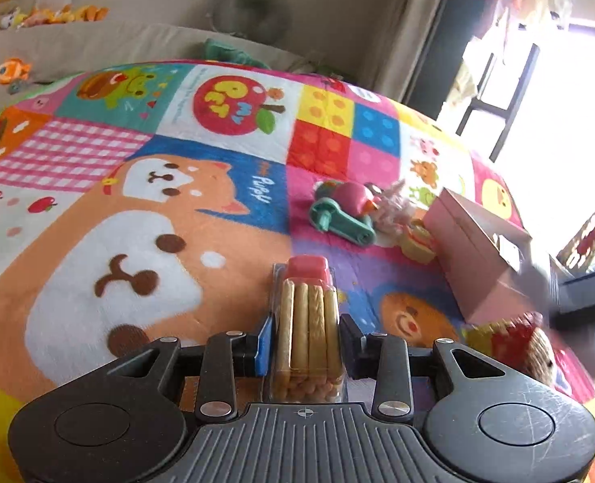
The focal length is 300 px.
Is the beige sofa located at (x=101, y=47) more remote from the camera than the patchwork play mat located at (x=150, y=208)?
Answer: Yes
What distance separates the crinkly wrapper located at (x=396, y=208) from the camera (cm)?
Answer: Approximately 33.3 cm.
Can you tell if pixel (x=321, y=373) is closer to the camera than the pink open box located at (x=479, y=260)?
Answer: Yes
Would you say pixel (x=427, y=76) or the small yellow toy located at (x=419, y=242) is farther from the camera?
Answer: Pixel (x=427, y=76).
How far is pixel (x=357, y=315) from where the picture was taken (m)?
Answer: Somewhere near 0.207 m.
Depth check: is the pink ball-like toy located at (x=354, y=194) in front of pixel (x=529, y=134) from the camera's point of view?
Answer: Yes
